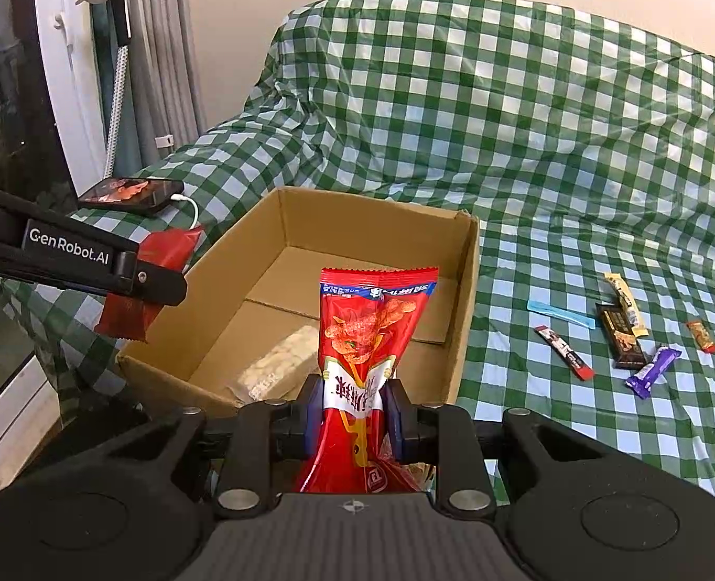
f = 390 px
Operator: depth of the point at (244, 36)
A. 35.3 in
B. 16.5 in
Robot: A
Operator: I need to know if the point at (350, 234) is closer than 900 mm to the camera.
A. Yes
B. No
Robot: A
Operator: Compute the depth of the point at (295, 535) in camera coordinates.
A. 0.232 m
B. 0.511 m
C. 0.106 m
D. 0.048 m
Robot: D
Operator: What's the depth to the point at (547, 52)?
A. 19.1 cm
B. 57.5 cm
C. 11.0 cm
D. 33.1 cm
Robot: B
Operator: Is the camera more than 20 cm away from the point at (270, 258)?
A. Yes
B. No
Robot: A
